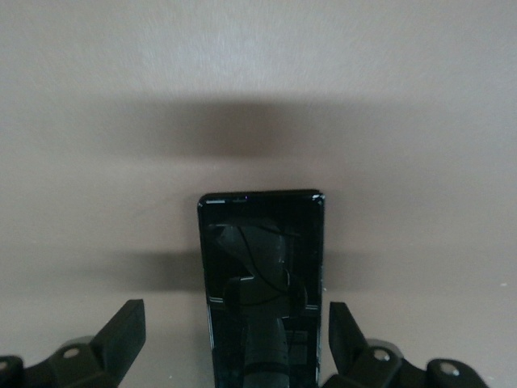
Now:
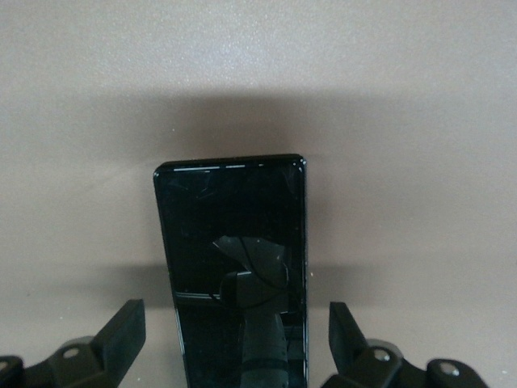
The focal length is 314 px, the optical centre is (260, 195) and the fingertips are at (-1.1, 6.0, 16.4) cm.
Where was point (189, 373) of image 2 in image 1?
[216, 370]
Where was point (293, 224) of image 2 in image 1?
[313, 248]
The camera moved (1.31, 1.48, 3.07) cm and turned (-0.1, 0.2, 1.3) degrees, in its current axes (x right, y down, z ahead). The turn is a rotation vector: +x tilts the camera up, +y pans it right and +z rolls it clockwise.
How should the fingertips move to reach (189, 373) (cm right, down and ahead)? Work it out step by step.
Match in image 1: (216, 370)
Lens distortion: small
With the camera's turn undone = (216, 370) rotated by (0.1, -0.2, -1.3) degrees = (219, 370)
Parallax in x = 219 − 189 = 30 px
Pixels from centre = 219 − 260 = -41 px
Depth = (focal length × move right − pixels from centre × move ahead) ÷ parallax = (314 × 1.31 − (-41) × 3.07) ÷ 30 = (411.34 − (-125.87)) ÷ 30 = 537.21 ÷ 30 = 17.9 cm
Right of the camera ≈ -4.1 cm
Down from the camera ≈ 10.3 cm
Offset = (right, down, depth) − fingertips = (-4.1, 10.3, 17.9) − (-1.1, 6.0, 16.4) = (-3.0, 4.3, 1.5) cm
Between the fingers? no
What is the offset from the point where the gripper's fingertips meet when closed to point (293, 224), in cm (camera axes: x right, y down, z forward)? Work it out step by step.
Match in image 1: (313, 248)
Lens distortion: small
With the camera's turn undone = (313, 248) rotated by (0.1, -0.2, -1.3) degrees = (313, 246)
Parallax in y = 246 − 224 = 22 px
Pixels from centre = 246 − 195 = 51 px
Depth = (focal length × move down − pixels from centre × move ahead) ÷ parallax = (314 × 1.48 − 51 × 3.07) ÷ 22 = (464.72 − 156.57) ÷ 22 = 308.15 ÷ 22 = 14.0 cm
Right of the camera = (x − centre x) × depth ÷ focal length = (293 − 260) × 14.0 ÷ 314 = 1.5 cm
Down from the camera = (y − centre y) × depth ÷ focal length = (224 − 195) × 14.0 ÷ 314 = 1.3 cm
Offset = (right, down, depth) − fingertips = (1.5, 1.3, 14.0) − (-1.1, 6.0, 16.4) = (2.6, -4.7, -2.4) cm
Between the fingers? no
